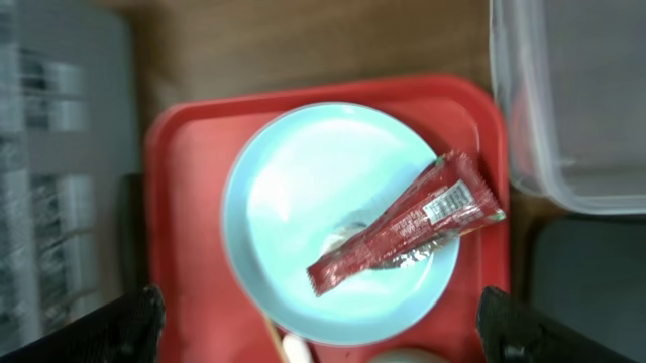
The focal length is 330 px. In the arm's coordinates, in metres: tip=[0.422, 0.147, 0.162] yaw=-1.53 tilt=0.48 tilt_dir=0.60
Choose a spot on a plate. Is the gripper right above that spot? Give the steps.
Plate: pixel (326, 166)
Going straight down, the gripper lands at: (372, 229)
Gap right in the image ~ -0.041 m
Gap up in the image ~ 0.042 m
Image right, in the arm's axes = (cos(yaw), sin(yaw)) = (cos(-1.53), sin(-1.53)) = (0.041, -0.999)
Image up, in the arm's axes = (-sin(yaw), cos(yaw)) = (0.999, 0.041)
Move = gap right * image right + gap up * image up = -0.041 * (0.041, -0.999) + 0.042 * (0.999, 0.041) = (0.040, 0.043) m
New position = tip + move = (0.422, 0.147) + (0.040, 0.043) = (0.462, 0.190) m
Distance to move = sqrt(0.040**2 + 0.043**2) = 0.059 m
Lined up (within 0.02 m)? 0.059 >= 0.02, so no
